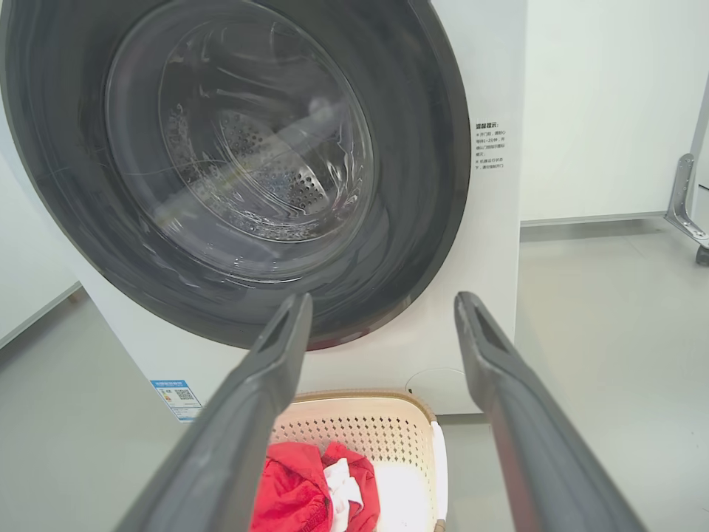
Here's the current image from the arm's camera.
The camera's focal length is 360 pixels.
> How far is point (x=608, y=321) from me, looking through this camera? Tell me briefly.
It's 0.726m away.
> Can you tell me whether point (x=495, y=499) or point (x=157, y=357) is closer to the camera? Tell me briefly.
Looks like point (x=495, y=499).
> I'd like the distance from the camera to the laundry basket seen at (x=374, y=429). Tell me briefly.
Maybe 0.542m.
> Camera-to-point (x=475, y=445) range? Tell me briefly.
Somewhere near 0.553m.
> Find the distance between point (x=123, y=185) and the camera. Tell me briefly.
Roughly 0.468m.
